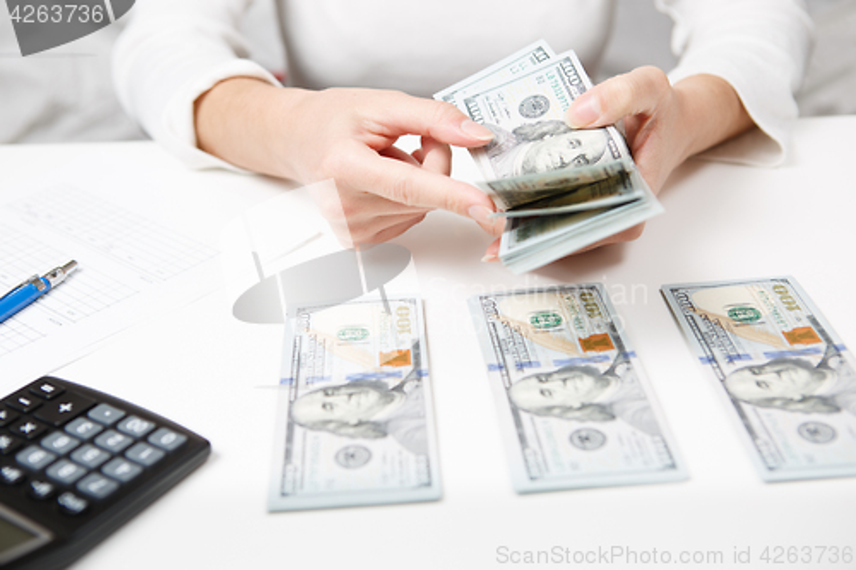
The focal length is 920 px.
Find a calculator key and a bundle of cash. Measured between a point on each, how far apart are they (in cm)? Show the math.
Calculator key: pixel (64, 409), depth: about 37.5 cm
Bundle of cash: pixel (548, 160), depth: about 45.0 cm
Offset in the image plane: about 23.6 cm
Depth offset = 45.0 - 37.5 = 7.5 cm
Total distance = sqrt(offset in the image plane^2 + depth offset^2) = sqrt(23.6^2 + 7.5^2) = 24.8 cm
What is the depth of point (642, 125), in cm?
46.8
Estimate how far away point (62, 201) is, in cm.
54.1
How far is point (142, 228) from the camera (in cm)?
51.2
